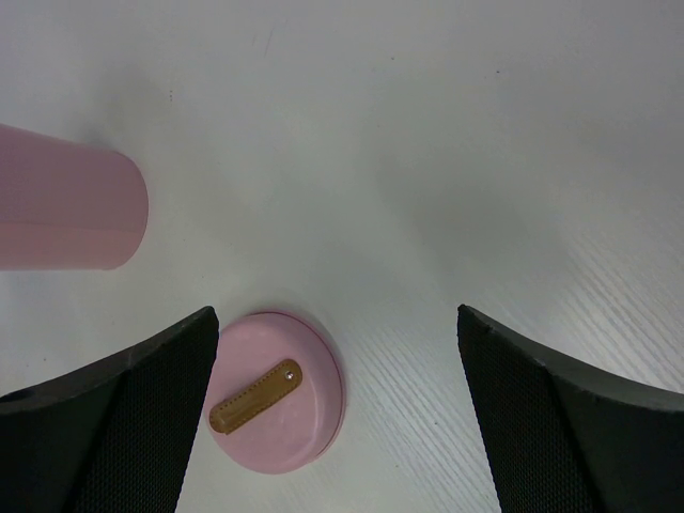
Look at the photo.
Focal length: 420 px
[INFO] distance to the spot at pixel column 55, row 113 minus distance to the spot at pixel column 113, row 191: 80 mm.
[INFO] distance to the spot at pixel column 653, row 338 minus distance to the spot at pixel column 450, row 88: -42 mm.
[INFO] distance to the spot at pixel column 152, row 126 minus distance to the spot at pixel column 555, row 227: 123 mm.
